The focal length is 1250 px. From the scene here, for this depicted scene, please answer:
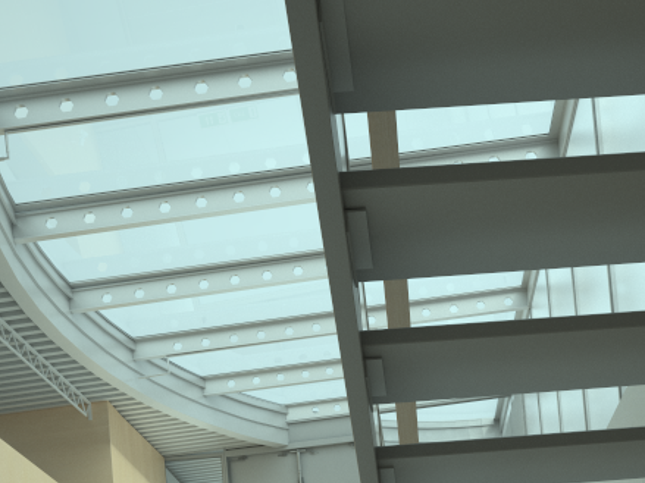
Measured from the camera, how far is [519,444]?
3525 mm

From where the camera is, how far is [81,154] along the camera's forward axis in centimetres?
1043

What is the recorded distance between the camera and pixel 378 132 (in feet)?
12.6

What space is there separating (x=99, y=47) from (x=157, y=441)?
26.9 ft

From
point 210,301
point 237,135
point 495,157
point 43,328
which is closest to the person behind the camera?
point 237,135

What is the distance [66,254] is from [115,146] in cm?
201

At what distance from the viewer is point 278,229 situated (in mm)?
12111

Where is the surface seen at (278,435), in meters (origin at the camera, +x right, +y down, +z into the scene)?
(-0.64, 2.46, 17.14)

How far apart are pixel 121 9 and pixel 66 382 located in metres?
5.82

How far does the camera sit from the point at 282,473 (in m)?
17.2

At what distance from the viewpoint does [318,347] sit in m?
15.3

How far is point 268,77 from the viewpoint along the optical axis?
9.51 m

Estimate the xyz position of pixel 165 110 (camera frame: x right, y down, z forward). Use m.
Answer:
(-1.03, -0.79, 9.47)

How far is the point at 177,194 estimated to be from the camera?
36.5ft

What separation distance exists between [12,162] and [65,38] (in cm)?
167

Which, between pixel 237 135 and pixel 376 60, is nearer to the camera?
pixel 376 60

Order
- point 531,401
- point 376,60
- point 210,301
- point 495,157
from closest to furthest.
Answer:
1. point 376,60
2. point 495,157
3. point 210,301
4. point 531,401

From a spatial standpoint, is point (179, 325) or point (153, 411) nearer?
point (179, 325)

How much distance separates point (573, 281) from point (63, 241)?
14.5 ft

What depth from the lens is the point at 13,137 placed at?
10.1 metres

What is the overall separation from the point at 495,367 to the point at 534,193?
67 cm

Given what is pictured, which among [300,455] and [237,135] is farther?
[300,455]

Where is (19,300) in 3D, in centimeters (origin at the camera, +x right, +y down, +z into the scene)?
(-253, 53, 1140)
